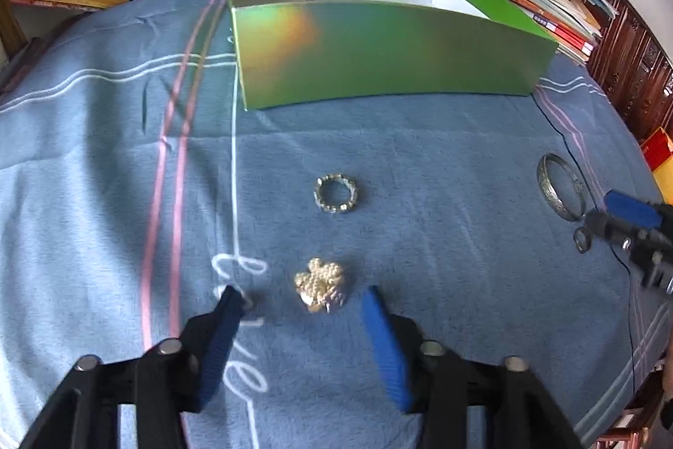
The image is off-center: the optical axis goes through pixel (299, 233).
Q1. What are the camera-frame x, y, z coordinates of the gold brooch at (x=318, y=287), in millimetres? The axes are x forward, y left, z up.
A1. (125, -8, -31)

